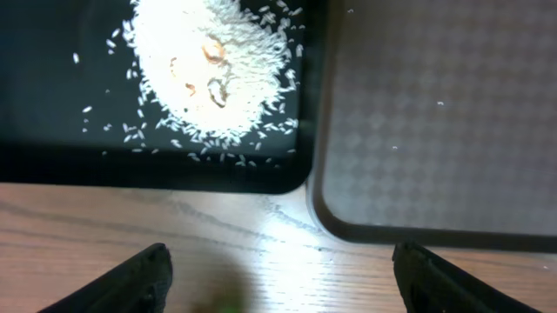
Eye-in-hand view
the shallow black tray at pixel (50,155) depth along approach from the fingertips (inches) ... 5.2
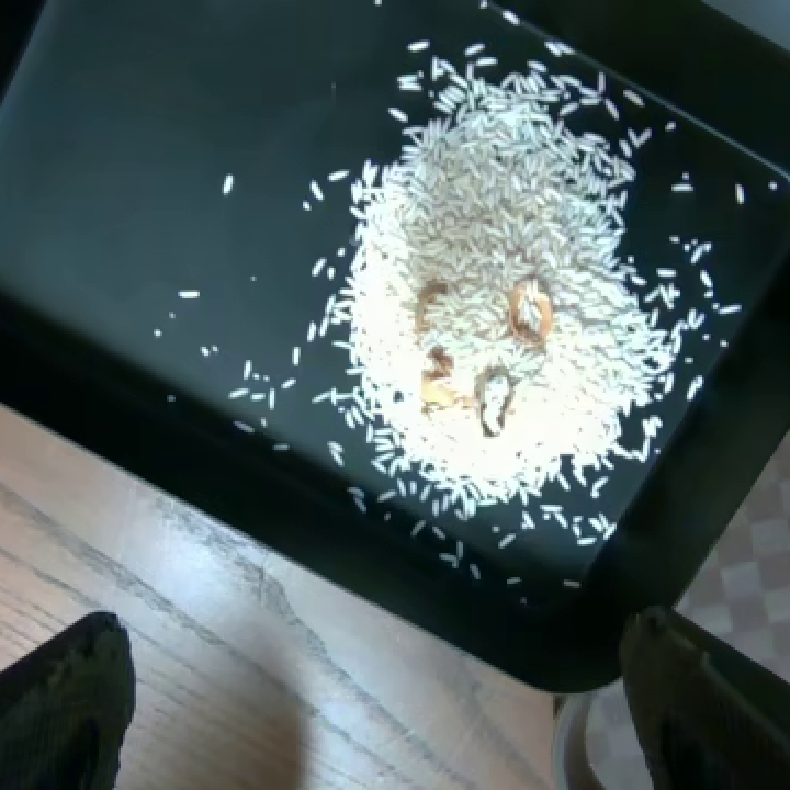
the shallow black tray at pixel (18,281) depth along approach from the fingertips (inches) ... 6.4
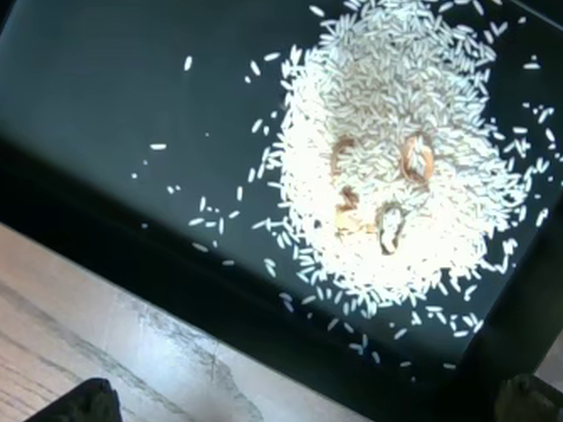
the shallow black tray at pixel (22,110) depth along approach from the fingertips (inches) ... 6.5
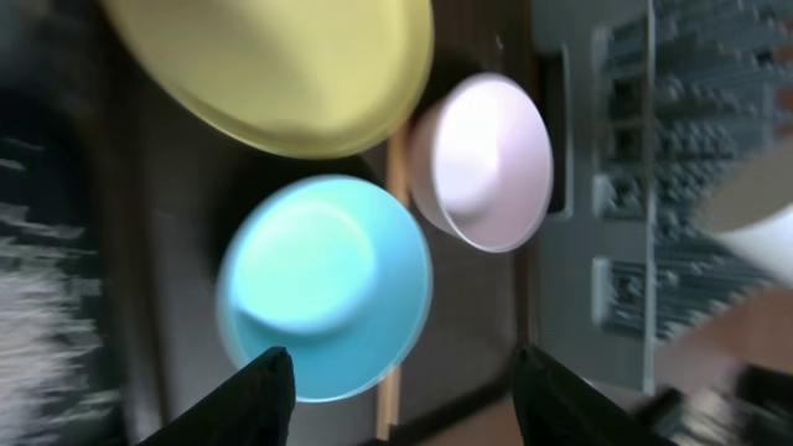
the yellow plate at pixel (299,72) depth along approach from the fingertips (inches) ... 7.3
